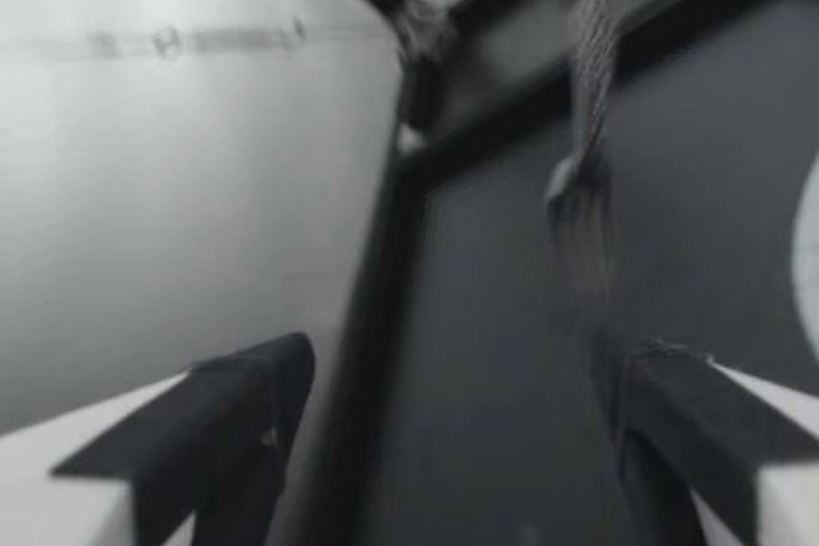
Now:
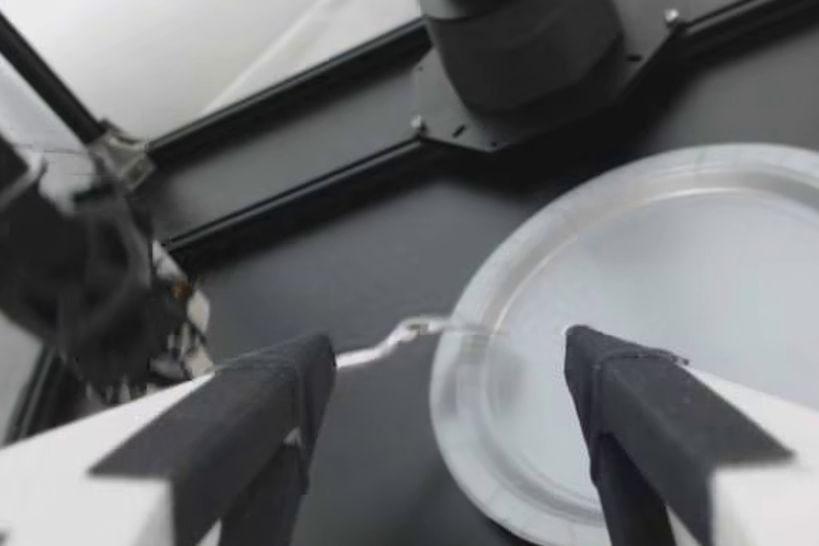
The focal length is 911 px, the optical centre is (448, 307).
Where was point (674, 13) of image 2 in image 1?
out of view
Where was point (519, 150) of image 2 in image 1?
out of view
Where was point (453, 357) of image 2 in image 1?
out of view
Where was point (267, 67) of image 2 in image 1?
out of view
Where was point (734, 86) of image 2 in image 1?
out of view
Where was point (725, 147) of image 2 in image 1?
out of view
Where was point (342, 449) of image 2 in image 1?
[704, 348]
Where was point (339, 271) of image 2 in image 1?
[677, 129]
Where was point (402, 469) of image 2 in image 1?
[782, 372]
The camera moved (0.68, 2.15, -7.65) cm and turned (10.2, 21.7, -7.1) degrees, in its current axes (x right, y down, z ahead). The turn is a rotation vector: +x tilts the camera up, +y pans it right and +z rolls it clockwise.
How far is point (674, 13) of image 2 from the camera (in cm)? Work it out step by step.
Match in image 1: out of view, so can't triangulate
Depth: about 59.0 cm
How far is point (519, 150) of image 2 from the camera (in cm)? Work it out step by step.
Match in image 1: out of view, so can't triangulate
Depth: about 59.3 cm
